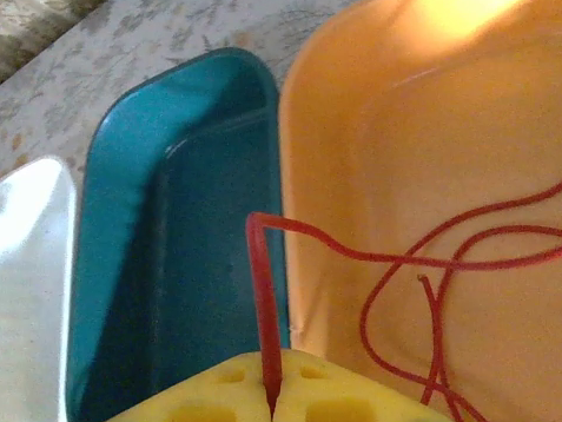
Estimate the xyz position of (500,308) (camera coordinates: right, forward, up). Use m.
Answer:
(0.103, 0.220, -0.046)

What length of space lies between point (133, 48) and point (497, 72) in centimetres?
33.2

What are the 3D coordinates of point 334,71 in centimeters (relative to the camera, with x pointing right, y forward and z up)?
(2.8, 24.6, 7.5)

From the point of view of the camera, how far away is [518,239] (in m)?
0.222

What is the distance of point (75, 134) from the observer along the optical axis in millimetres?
461

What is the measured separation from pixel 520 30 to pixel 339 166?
0.114 m

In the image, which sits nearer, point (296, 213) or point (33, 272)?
point (296, 213)

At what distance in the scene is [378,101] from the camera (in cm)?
27.2

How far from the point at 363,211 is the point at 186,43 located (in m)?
0.233

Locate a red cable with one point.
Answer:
(497, 261)

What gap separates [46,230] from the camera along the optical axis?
1.468 feet

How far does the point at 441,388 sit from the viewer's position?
223 millimetres

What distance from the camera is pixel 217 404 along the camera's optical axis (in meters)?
0.072

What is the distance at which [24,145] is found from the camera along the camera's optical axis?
1.697 ft

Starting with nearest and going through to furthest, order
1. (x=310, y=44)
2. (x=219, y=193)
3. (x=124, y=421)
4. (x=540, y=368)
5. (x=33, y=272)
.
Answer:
(x=124, y=421)
(x=540, y=368)
(x=310, y=44)
(x=219, y=193)
(x=33, y=272)

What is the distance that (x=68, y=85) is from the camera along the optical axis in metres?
0.489

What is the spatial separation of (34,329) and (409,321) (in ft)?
1.162

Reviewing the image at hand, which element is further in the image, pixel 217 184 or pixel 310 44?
pixel 217 184
